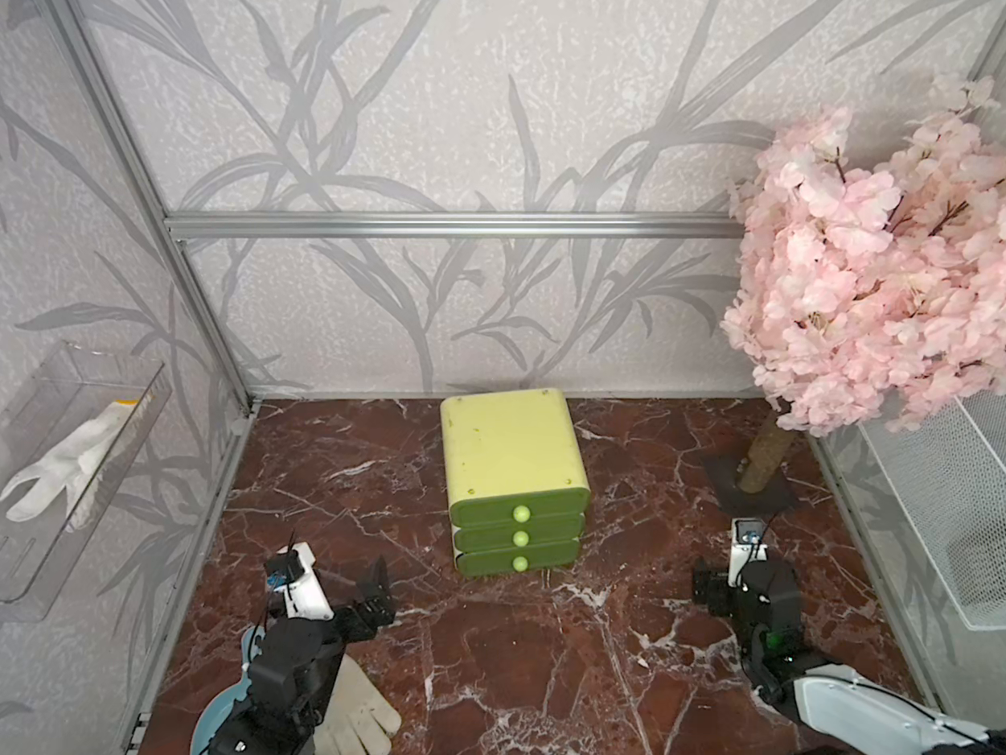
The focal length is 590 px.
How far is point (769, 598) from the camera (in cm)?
66.6
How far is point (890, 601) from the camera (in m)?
0.993
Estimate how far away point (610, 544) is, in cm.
101.7
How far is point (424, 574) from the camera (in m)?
0.979
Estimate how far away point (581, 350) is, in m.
1.192
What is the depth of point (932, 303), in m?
0.652
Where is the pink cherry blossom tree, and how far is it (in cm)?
(881, 280), 68.0 cm
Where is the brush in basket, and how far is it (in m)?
(999, 567), 0.870 m
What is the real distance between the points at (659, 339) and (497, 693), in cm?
72.7
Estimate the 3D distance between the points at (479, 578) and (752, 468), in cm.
50.9
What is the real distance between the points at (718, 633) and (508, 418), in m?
0.466
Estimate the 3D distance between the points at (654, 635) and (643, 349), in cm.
56.3
